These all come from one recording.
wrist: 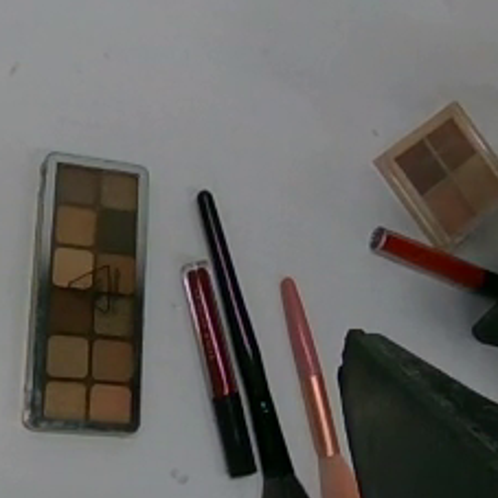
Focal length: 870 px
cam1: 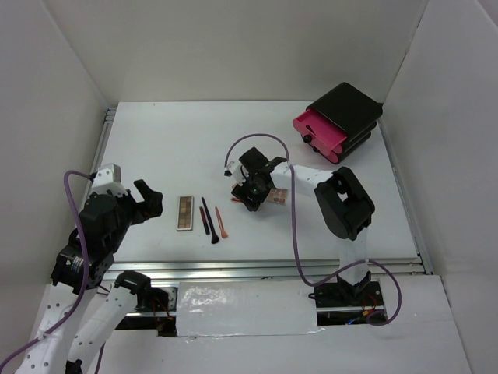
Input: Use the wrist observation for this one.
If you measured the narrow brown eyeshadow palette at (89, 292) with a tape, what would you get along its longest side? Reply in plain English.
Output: It's 0.129 metres long.
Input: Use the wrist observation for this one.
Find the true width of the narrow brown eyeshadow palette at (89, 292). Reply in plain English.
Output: Looks like 0.051 metres.
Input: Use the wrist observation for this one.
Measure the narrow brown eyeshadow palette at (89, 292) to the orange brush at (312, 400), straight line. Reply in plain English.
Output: Best guess: 0.123 metres.
